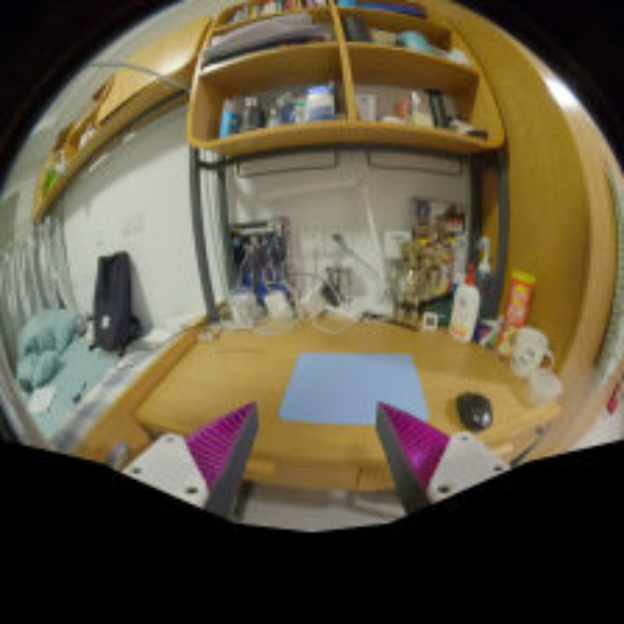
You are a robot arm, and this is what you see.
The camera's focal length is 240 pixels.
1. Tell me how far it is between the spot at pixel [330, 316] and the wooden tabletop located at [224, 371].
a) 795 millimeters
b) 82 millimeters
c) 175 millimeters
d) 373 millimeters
d
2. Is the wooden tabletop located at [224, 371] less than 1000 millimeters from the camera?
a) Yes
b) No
a
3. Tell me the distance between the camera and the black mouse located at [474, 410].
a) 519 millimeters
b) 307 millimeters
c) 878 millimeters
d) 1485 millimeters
b
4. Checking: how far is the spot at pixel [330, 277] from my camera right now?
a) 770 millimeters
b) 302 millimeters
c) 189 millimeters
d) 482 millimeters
a
